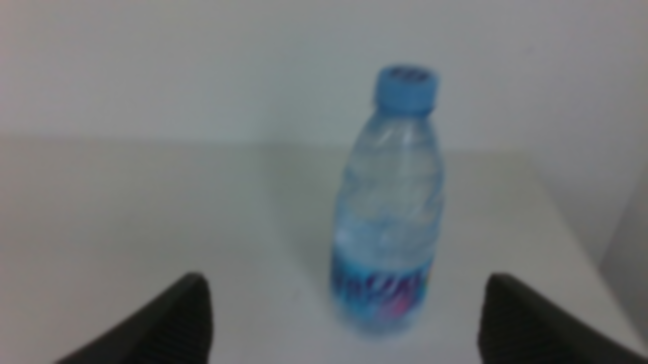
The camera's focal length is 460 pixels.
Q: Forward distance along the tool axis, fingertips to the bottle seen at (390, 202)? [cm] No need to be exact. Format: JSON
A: {"value_cm": 12}
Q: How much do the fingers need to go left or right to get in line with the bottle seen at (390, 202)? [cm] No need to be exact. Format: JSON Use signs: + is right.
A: {"right_cm": 3}
